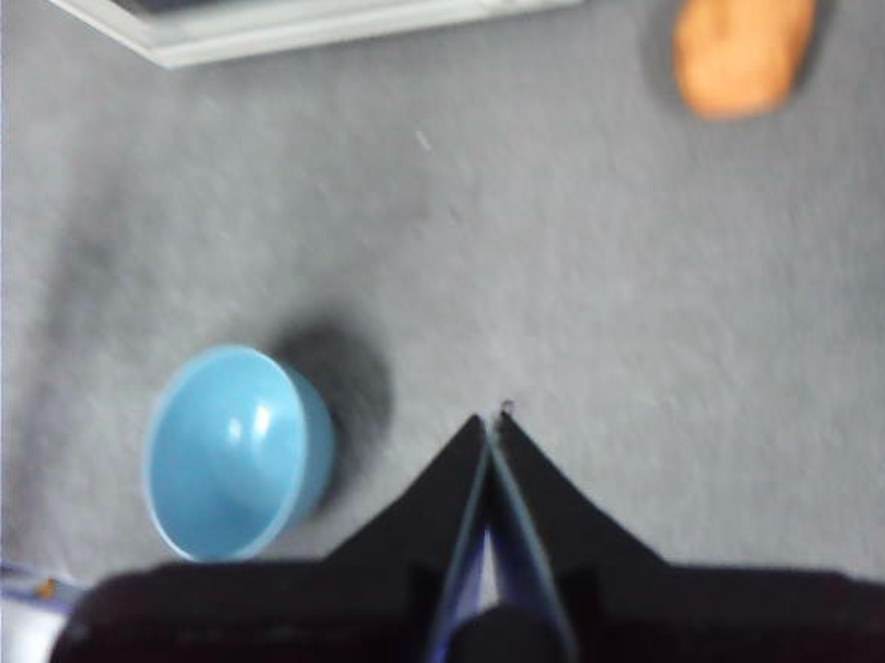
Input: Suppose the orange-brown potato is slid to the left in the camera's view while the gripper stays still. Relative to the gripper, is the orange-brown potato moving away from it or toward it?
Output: toward it
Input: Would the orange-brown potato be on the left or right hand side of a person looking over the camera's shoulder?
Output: right
